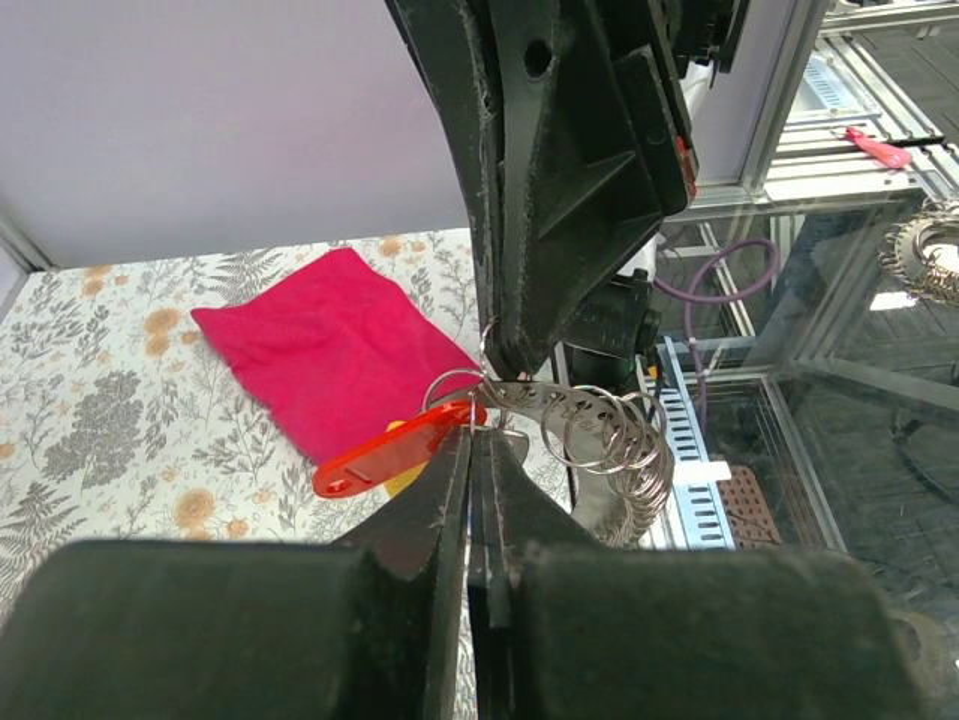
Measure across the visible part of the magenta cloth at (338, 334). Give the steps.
Physical span ≈ 20.7 cm
Edge pixels: (258, 400), (397, 286)
Apparent span = √((397 − 258)² + (400 − 286)²) = 180 px
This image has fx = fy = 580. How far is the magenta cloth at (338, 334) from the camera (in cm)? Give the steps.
Distance from the camera = focal length × physical span ÷ apparent span = 580 × 20.7 ÷ 180 = 66.7 cm
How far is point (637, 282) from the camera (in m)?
0.492
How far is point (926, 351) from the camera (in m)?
0.641
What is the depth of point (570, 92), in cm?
17.0
